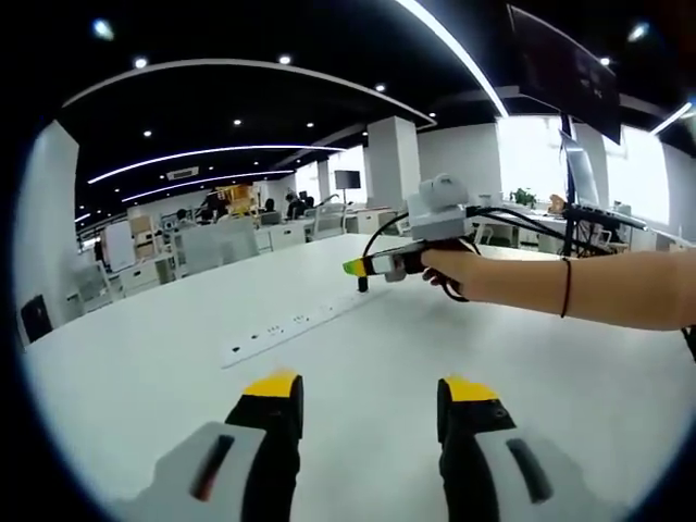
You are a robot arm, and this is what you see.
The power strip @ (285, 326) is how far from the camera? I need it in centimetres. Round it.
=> 30cm
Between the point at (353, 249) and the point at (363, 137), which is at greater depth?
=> the point at (363, 137)
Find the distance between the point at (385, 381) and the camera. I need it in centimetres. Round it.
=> 19cm
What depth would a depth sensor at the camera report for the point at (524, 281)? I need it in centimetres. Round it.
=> 19cm
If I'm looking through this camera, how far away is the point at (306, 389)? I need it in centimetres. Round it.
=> 18cm
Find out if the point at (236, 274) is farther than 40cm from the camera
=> yes
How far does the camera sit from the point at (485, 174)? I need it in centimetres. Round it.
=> 394cm
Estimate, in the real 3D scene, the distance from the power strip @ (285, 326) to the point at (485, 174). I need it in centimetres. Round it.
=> 488cm
